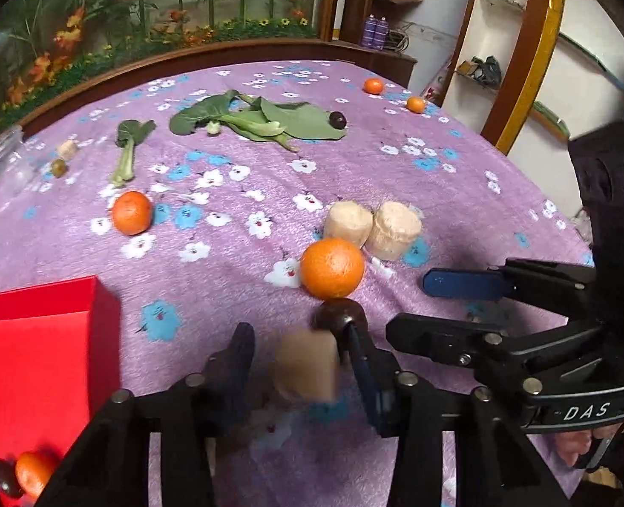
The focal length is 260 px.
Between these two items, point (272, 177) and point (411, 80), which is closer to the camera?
point (272, 177)

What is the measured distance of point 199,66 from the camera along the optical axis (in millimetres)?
856

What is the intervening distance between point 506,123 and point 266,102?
1267mm

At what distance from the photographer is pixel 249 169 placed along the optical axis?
215mm

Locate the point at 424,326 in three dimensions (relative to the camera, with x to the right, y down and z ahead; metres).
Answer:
(0.047, 0.030, 0.100)

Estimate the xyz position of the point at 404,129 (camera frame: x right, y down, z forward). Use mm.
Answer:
(133, -177, 330)

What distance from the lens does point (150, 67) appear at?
72.3 cm

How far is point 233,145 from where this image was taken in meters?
0.242

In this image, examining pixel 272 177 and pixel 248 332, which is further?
pixel 272 177

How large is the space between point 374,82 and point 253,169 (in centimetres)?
34.8

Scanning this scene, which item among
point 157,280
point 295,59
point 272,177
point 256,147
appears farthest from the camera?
point 295,59

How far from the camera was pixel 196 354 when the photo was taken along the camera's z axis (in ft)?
0.403

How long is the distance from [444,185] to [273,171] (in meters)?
0.180

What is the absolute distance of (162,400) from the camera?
63 millimetres

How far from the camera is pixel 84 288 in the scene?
0.344ft

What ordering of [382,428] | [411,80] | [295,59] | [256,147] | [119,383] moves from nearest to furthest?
[382,428], [119,383], [256,147], [295,59], [411,80]

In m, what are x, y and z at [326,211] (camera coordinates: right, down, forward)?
(0.011, -0.031, 0.193)

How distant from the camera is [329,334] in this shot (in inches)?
4.63

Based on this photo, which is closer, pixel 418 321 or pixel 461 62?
pixel 418 321

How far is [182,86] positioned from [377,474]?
573 mm

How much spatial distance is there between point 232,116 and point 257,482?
1.065ft

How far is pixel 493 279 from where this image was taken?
5.10 inches

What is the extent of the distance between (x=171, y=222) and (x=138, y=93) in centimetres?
42.3
